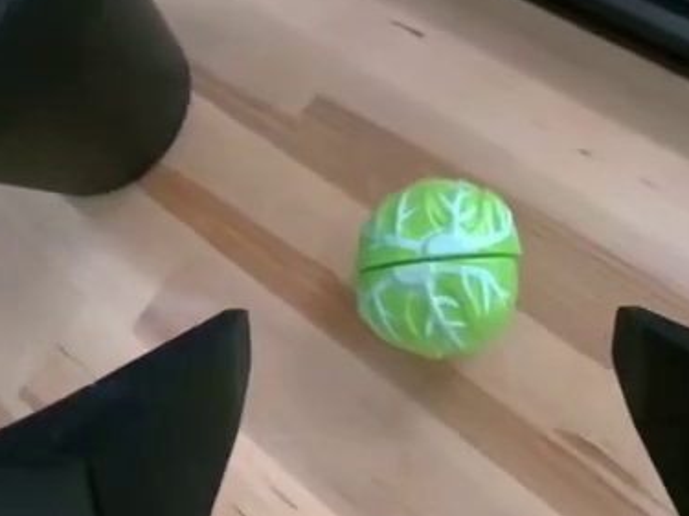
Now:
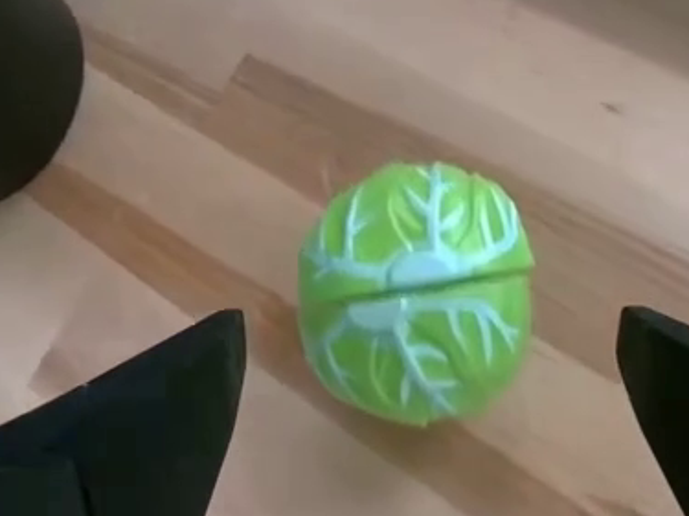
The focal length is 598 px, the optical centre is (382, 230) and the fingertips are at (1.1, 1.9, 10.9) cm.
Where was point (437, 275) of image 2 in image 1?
[456, 250]
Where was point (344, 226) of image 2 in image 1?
[395, 214]
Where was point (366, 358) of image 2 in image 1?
[404, 304]
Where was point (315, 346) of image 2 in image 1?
[366, 296]
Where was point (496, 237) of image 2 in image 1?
[496, 229]
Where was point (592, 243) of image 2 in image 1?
[564, 246]
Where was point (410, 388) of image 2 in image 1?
[433, 326]
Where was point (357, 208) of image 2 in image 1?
[405, 203]
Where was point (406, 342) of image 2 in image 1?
[433, 293]
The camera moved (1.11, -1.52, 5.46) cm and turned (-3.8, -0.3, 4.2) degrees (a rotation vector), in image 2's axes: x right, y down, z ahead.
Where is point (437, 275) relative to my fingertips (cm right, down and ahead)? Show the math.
Same point in image 1: (456, 250)
Lens distortion: small
With the camera's turn undone = (456, 250) rotated by (3.8, 0.3, -4.2) degrees = (459, 205)
Shift in y = 205 − 275 = -70 px
Pixels from centre = 205 − 230 = -25 px
Depth = (focal length × move down − pixels from centre × move ahead) ÷ shift = (598 × (-1.52) − (-25) × 5.46) ÷ (-70) = (-908.96 − (-136.5)) ÷ (-70) = -772.46 ÷ (-70) = 11.0 cm
Right of the camera = (x − centre x) × depth ÷ focal length = (437 − 382) × 11.0 ÷ 598 = 1.0 cm
Down from the camera = (y − centre y) × depth ÷ focal length = (275 − 230) × 11.0 ÷ 598 = 0.8 cm
From the fingertips = (right, down, depth) − fingertips = (1.0, 0.8, 11.0) − (1.1, 1.9, 10.9) = (-0.1, -1.1, 0.1) cm
If I closed now, would that point be between the fingertips? yes
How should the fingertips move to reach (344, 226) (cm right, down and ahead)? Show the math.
Same point in image 1: (395, 214)
Lens distortion: small
With the camera's turn undone = (395, 214) rotated by (3.8, 0.3, -4.2) degrees = (396, 173)
Shift in y = 173 − 226 = -53 px
Pixels from centre = 173 − 230 = -57 px
Depth = (focal length × move down − pixels from centre × move ahead) ÷ shift = (598 × (-1.52) − (-57) × 5.46) ÷ (-53) = (-908.96 − (-311.22)) ÷ (-53) = -597.74 ÷ (-53) = 11.3 cm
Right of the camera = (x − centre x) × depth ÷ focal length = (344 − 382) × 11.3 ÷ 598 = -0.7 cm
Down from the camera = (y − centre y) × depth ÷ focal length = (226 − 230) × 11.3 ÷ 598 = -0.1 cm
From the fingertips = (right, down, depth) − fingertips = (-0.7, -0.1, 11.3) − (1.1, 1.9, 10.9) = (-1.8, -2.0, 0.4) cm
If I closed now, would that point be between the fingertips? maybe
